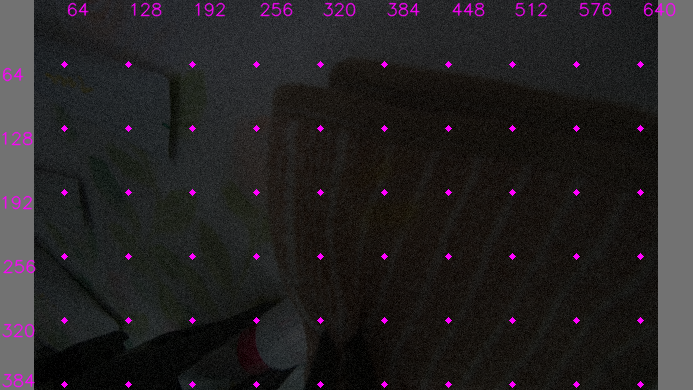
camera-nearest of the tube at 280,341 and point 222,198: the tube at 280,341
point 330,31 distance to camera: 0.095 metres
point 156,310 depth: 0.203 metres
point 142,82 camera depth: 0.131 metres
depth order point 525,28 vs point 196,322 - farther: point 196,322
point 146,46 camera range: 0.132 metres
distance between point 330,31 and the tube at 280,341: 0.143 metres
